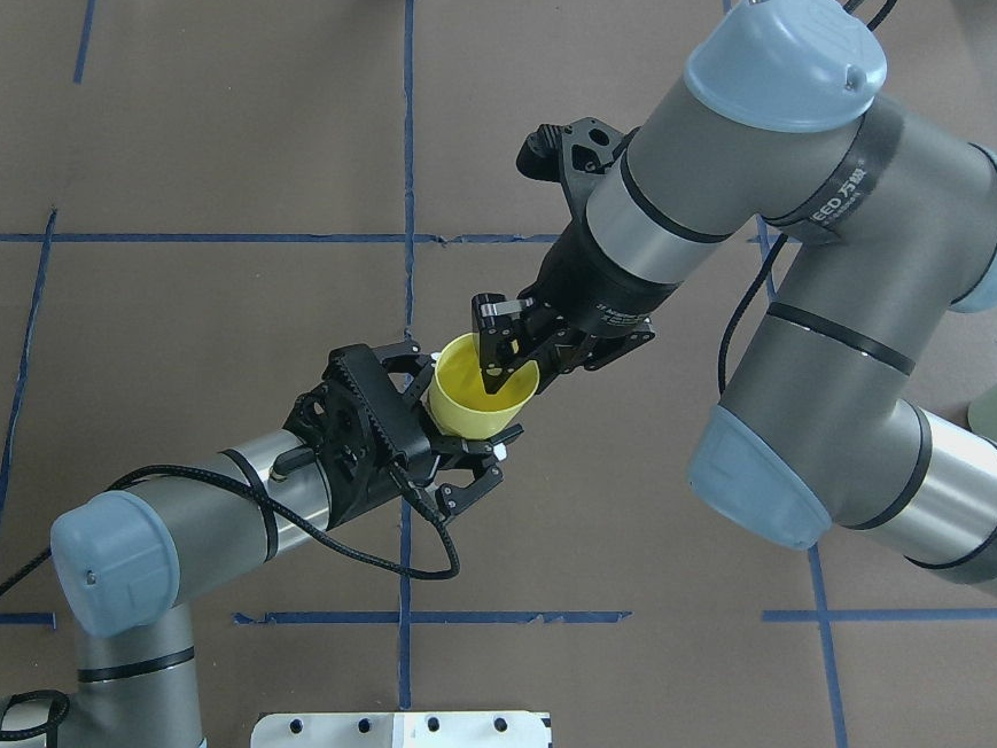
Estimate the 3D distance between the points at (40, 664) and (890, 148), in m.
0.78
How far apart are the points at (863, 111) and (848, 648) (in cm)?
58.4
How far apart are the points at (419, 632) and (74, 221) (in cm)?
58.1
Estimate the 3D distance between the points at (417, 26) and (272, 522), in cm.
72.3
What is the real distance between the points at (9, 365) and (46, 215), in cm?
17.7
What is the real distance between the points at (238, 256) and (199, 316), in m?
0.08
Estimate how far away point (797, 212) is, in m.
0.39
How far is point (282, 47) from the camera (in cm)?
98.7
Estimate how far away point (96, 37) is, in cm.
98.5
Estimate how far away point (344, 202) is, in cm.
91.0
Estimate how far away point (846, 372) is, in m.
0.39
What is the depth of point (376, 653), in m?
0.74
